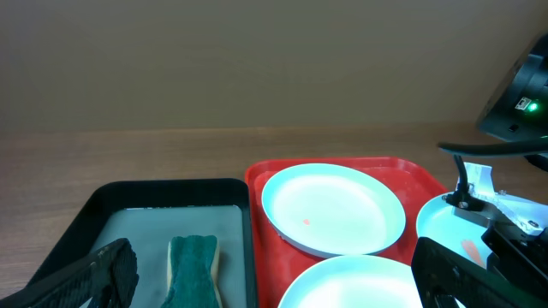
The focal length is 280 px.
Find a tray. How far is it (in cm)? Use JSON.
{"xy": [282, 261], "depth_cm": 30.5}
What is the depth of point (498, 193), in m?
0.23
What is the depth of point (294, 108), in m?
0.64
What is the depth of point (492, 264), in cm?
19.2
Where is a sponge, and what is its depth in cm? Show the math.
Pixel: (193, 251)
Edges: (167, 271), (217, 271)
Size in pixels = 217 - 167 = 50 px
Physical size ≈ 4.6 cm
Distance = focal length × physical size / size in pixels = 280 × 4.6 / 50 = 25.8 cm
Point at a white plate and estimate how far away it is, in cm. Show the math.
Pixel: (336, 213)
Edges: (265, 210), (403, 210)
Size in pixels = 403 - 265 = 138 px
Physical size ≈ 18.1 cm
Distance = focal length × physical size / size in pixels = 280 × 18.1 / 138 = 36.7 cm
